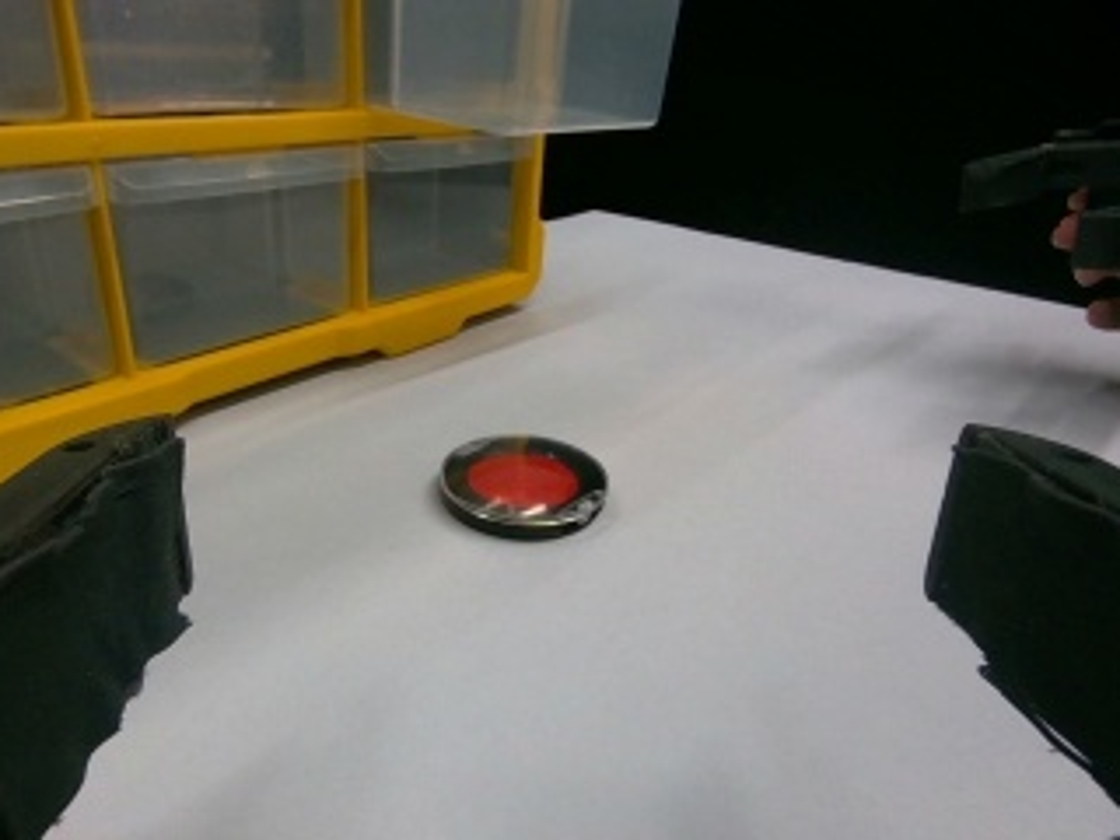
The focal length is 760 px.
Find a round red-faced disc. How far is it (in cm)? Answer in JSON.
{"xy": [519, 481], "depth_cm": 27.8}
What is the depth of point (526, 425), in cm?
33.6
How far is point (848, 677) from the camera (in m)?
0.21
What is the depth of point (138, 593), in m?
0.08
